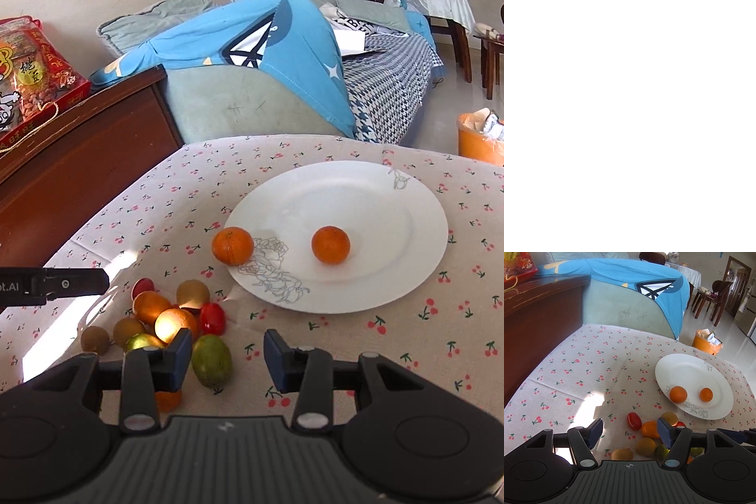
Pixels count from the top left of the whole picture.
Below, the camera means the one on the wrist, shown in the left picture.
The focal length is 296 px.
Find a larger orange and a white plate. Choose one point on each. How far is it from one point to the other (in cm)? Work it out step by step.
Larger orange: at (232, 246), depth ≈ 23.3 cm
White plate: at (404, 221), depth ≈ 22.3 cm
Difference across the image ≈ 15.3 cm
Depth difference = 23.3 - 22.3 = 1.0 cm
Straight-line distance = √(difference across the image² + depth difference²) = √(15.3² + 1.0²) = 15.3 cm
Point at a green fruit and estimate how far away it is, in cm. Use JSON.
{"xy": [212, 359], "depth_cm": 17.8}
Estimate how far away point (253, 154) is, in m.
0.418
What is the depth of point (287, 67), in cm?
31.9
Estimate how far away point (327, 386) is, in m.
0.070
